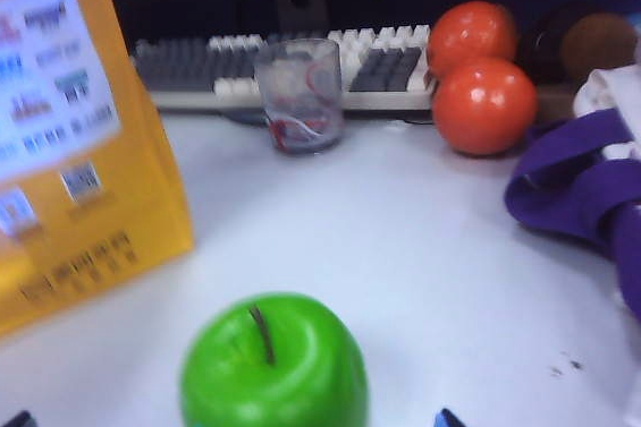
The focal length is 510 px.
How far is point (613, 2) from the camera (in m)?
0.527
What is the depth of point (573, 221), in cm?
30.7
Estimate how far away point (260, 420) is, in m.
0.179
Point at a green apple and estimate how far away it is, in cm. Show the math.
Location: (272, 390)
Endpoints: (179, 391), (368, 391)
Apparent span = 368 - 179 = 189 px
True span ~ 7.4 cm
Distance = focal length * true span / apparent span = 510 * 7.4 / 189 = 20.0 cm
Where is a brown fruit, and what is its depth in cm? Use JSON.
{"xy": [599, 44], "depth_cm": 38.9}
